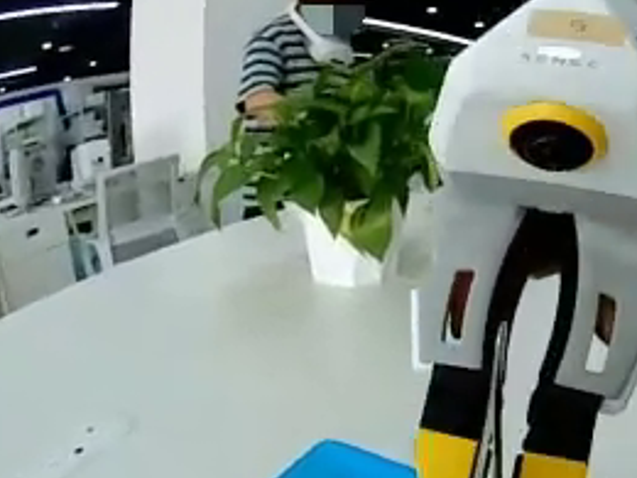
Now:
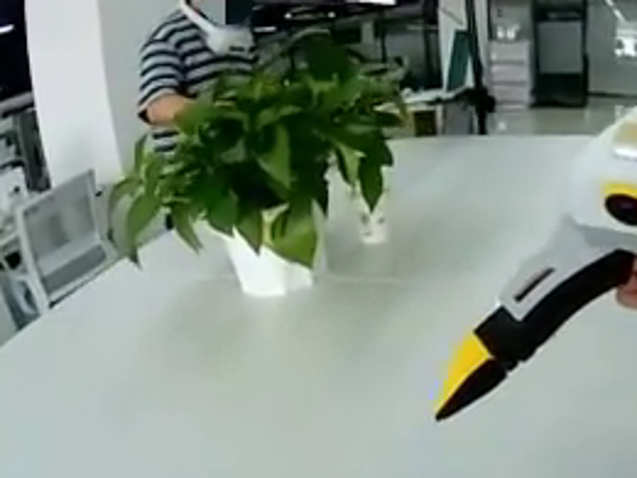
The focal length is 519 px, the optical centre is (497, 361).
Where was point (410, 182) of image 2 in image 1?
hidden
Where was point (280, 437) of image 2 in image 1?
[326, 399]
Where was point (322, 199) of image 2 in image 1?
[402, 201]
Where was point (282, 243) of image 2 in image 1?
[359, 233]
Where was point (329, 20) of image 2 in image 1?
[427, 54]
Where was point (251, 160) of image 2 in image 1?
[342, 150]
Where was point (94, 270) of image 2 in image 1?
[164, 251]
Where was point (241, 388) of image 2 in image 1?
[296, 354]
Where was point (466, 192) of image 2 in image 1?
hidden
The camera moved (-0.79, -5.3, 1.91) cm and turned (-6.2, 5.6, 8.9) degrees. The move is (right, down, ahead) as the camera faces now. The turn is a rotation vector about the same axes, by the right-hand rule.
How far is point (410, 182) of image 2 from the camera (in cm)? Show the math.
Match in image 1: hidden, so can't triangulate
Depth by eye ≈ 113.1 cm
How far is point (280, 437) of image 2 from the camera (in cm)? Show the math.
Match in image 1: (326, 399)
Lens distortion: too large to triangulate
Depth by eye ≈ 42.2 cm
